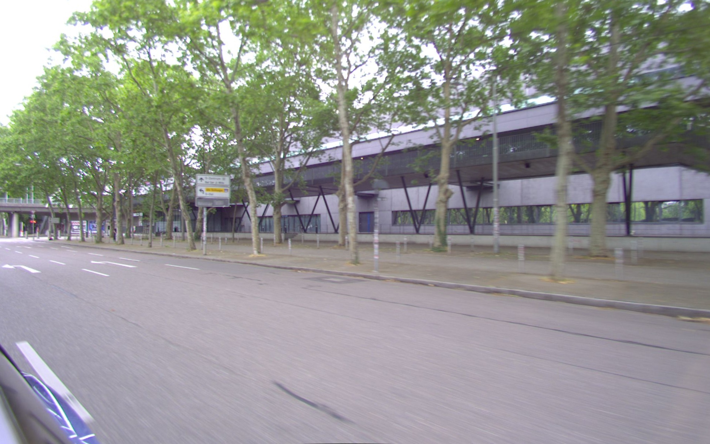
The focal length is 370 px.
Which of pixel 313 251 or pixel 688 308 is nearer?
pixel 688 308

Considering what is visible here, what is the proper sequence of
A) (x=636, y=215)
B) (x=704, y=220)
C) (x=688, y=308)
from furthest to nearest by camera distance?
(x=636, y=215) > (x=704, y=220) > (x=688, y=308)

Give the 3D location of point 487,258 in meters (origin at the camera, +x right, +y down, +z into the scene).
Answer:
(6.42, 1.70, 17.08)

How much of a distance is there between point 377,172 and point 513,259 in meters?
16.2

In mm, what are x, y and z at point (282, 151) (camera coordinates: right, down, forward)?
(-5617, -5687, 31001)

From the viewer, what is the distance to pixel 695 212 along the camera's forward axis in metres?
26.9

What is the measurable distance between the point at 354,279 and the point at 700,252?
17.2m

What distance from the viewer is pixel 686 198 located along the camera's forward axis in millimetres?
27216

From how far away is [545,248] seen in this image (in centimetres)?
2221

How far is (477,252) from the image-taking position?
20.0 meters

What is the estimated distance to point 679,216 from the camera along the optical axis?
90.2 ft

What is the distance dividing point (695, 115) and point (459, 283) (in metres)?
12.0

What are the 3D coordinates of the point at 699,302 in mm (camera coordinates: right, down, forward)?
(7078, 1604, 7469)

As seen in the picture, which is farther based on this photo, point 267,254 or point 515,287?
point 267,254

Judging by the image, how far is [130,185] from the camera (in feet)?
172

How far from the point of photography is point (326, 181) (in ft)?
115

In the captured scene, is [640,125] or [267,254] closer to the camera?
[640,125]

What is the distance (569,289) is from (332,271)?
25.4 ft

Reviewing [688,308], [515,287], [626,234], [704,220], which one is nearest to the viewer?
[688,308]

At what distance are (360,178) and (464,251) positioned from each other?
13.4 m

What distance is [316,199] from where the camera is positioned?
2112 inches

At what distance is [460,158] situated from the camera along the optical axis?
25941 millimetres

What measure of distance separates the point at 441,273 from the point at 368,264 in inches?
138
